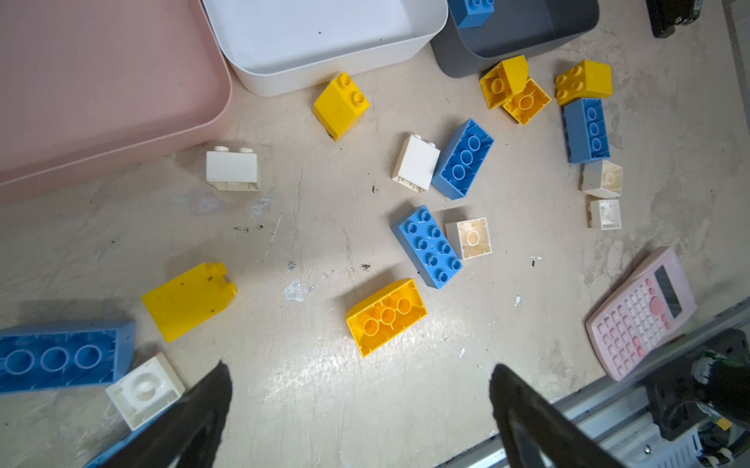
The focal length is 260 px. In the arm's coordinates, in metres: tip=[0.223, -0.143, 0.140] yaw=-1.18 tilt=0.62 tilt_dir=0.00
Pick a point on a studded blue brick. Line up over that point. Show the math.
Studded blue brick: pixel (587, 139)
Going straight down, the gripper lands at: (316, 308)
Error right in the picture ≈ 0.285 m
Error up in the picture ≈ 0.156 m
Picture right, in the arm's axes = (cos(yaw), sin(yaw)) = (cos(-1.18), sin(-1.18)) = (0.381, -0.925)
Picture up, in the arm's axes = (-sin(yaw), cos(yaw)) = (0.925, 0.381)
Move = error right × picture right + error up × picture up = 0.285 × (0.381, -0.925) + 0.156 × (0.925, 0.381) = (0.253, -0.204) m
Target = tip + move = (0.223, -0.143) + (0.253, -0.204) = (0.476, -0.347) m
Length of the move = √(0.253² + (-0.204)²) = 0.325 m
Lined up before moving (within 0.02 m)? 0.325 ≥ 0.02, so no
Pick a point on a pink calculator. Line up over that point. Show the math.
Pink calculator: pixel (649, 306)
Going straight down, the gripper lands at: (316, 308)
Error right in the picture ≈ 0.382 m
Error up in the picture ≈ -0.016 m
Picture right, in the arm's axes = (cos(yaw), sin(yaw)) = (cos(-1.18), sin(-1.18)) = (0.381, -0.925)
Picture up, in the arm's axes = (-sin(yaw), cos(yaw)) = (0.925, 0.381)
Move = error right × picture right + error up × picture up = 0.382 × (0.381, -0.925) + (-0.016) × (0.925, 0.381) = (0.131, -0.359) m
Target = tip + move = (0.223, -0.143) + (0.131, -0.359) = (0.354, -0.502) m
Length of the move = √(0.131² + (-0.359)²) = 0.382 m
Lined up before moving (within 0.02 m)? 0.382 ≥ 0.02, so no
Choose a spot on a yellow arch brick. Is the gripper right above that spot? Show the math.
Yellow arch brick: pixel (587, 80)
Going straight down, the gripper lands at: (316, 308)
Error right in the picture ≈ 0.277 m
Error up in the picture ≈ 0.211 m
Picture right, in the arm's axes = (cos(yaw), sin(yaw)) = (cos(-1.18), sin(-1.18)) = (0.381, -0.925)
Picture up, in the arm's axes = (-sin(yaw), cos(yaw)) = (0.925, 0.381)
Move = error right × picture right + error up × picture up = 0.277 × (0.381, -0.925) + 0.211 × (0.925, 0.381) = (0.301, -0.176) m
Target = tip + move = (0.223, -0.143) + (0.301, -0.176) = (0.524, -0.319) m
Length of the move = √(0.301² + (-0.176)²) = 0.349 m
Lined up (within 0.02 m)? 0.349 ≥ 0.02, so no
